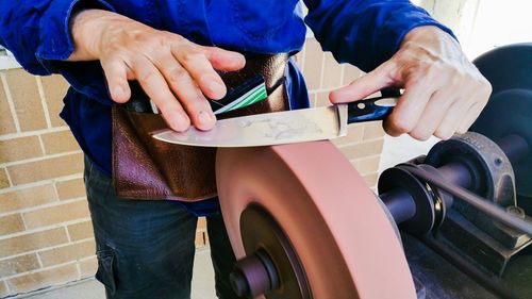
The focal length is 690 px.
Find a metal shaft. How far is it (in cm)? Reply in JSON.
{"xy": [452, 176], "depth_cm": 95.3}
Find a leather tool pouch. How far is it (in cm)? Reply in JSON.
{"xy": [180, 161], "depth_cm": 92.3}
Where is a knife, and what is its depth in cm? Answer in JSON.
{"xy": [284, 125], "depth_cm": 74.6}
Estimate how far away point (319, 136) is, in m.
0.725
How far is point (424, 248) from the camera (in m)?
0.916
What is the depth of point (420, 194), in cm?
89.0
